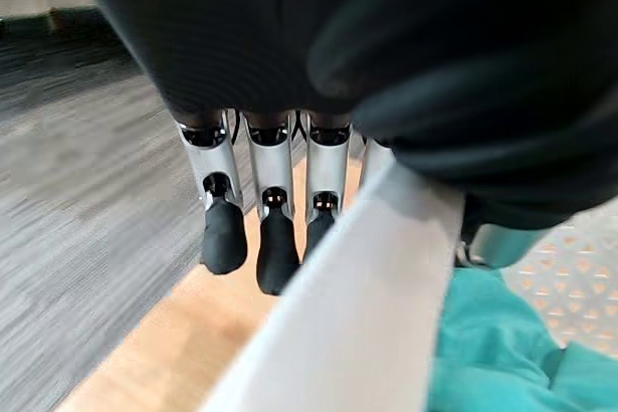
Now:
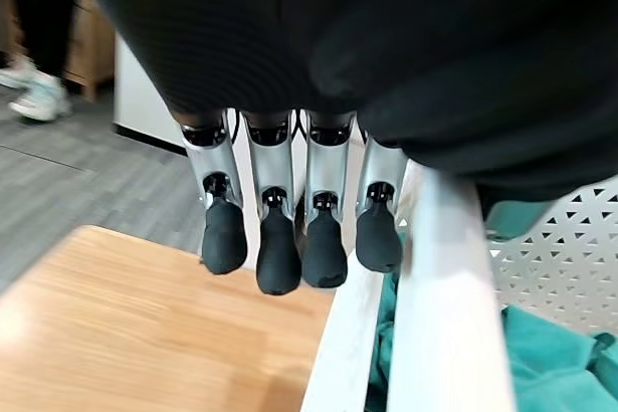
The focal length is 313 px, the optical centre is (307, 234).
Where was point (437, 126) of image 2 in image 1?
on the gripper
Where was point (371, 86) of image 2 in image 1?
on the gripper
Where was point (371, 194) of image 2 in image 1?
moved
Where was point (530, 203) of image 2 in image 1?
on the gripper
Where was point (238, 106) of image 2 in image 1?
on the gripper
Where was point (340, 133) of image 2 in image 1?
on the gripper
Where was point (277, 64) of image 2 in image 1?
on the gripper
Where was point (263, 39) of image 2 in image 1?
on the gripper
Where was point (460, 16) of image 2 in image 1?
on the gripper
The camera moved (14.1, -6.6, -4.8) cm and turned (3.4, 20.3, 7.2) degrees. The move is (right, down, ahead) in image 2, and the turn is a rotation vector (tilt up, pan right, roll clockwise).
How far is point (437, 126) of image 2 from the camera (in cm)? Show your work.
In image 1: it moves with the camera, so can't triangulate
Estimated depth: about 6.4 cm
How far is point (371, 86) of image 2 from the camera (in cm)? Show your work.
In image 1: it moves with the camera, so can't triangulate
Estimated depth: about 6.2 cm
